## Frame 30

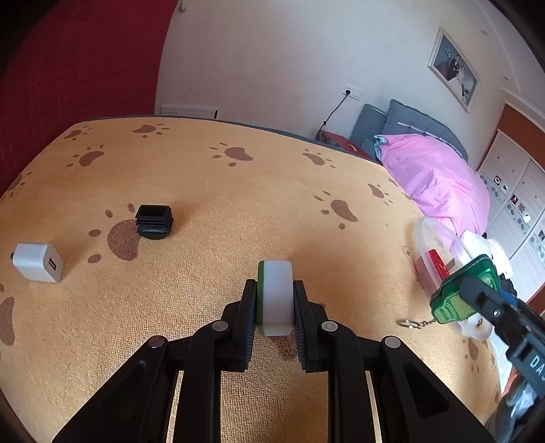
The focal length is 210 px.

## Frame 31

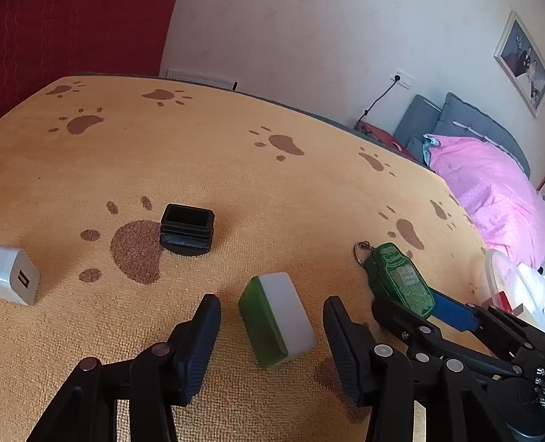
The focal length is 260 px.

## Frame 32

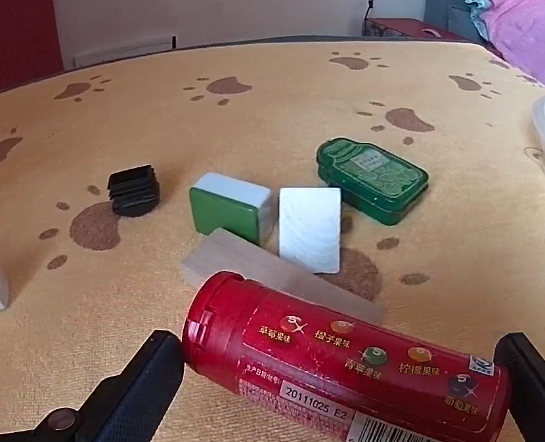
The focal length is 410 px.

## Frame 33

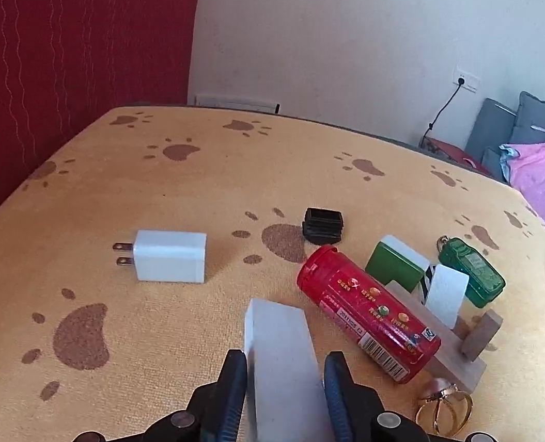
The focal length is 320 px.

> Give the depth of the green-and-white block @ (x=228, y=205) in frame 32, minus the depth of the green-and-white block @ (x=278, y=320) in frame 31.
9.2 centimeters
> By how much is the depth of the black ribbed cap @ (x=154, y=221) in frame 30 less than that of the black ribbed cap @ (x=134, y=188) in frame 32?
7.8 centimeters
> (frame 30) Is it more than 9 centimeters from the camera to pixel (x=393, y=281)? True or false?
True
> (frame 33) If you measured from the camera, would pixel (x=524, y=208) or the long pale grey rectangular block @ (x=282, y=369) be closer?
The long pale grey rectangular block @ (x=282, y=369)
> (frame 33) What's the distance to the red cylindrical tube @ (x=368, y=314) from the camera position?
About 16.1 centimeters
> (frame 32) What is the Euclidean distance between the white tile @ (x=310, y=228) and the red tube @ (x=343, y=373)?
About 10.8 centimeters
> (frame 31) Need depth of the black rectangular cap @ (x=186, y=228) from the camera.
About 12.7 centimeters
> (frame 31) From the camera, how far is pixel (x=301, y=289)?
About 15.1 centimeters
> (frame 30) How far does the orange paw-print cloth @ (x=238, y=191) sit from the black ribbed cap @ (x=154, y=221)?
About 10.6 centimeters
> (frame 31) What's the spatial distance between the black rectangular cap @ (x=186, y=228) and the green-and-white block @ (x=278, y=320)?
About 6.5 centimeters
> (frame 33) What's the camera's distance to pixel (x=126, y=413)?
About 11.9 centimeters
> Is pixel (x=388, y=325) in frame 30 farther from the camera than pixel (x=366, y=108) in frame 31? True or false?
False
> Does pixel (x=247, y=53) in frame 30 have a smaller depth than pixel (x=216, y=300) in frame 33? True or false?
False
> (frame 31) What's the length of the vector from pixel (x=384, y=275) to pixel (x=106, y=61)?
About 78.3 centimeters
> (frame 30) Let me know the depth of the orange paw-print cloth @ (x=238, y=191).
About 22.6 centimeters
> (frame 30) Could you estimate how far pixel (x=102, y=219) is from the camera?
About 14.5 centimeters
